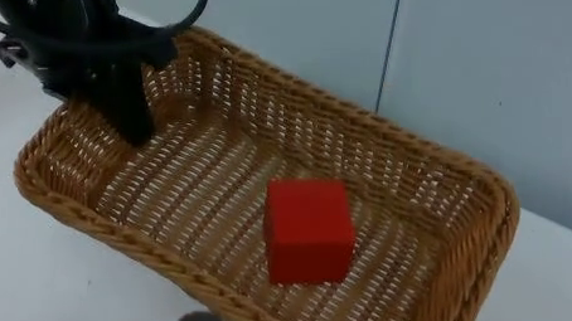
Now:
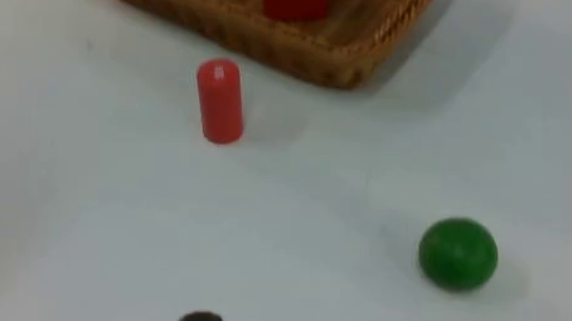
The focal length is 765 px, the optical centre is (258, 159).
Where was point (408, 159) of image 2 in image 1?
out of view
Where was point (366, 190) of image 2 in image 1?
out of view
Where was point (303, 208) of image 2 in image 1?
out of view
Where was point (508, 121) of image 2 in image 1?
out of view
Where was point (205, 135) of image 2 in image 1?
out of view
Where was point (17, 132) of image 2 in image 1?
out of view
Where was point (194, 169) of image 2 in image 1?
out of view
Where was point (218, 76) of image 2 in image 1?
out of view
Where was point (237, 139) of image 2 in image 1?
out of view
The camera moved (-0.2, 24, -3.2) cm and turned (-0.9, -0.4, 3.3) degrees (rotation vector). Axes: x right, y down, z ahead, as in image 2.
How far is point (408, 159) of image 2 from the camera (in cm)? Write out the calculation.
Match in image 1: out of view, so can't triangulate
Estimated depth ≈ 53.3 cm
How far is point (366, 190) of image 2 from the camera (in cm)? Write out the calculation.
Match in image 1: out of view, so can't triangulate
Estimated depth ≈ 51.4 cm
